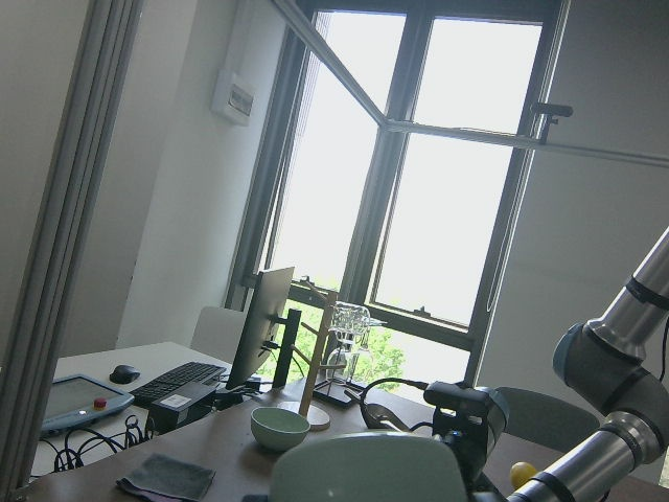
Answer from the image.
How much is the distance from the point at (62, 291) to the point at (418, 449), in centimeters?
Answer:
64.2 cm
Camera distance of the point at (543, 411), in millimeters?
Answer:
1776 mm
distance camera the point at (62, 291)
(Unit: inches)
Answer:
25.5 in
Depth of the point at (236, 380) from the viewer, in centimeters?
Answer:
134.5 cm
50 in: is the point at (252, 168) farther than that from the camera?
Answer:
yes
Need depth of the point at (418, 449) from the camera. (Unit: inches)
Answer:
5.3 in
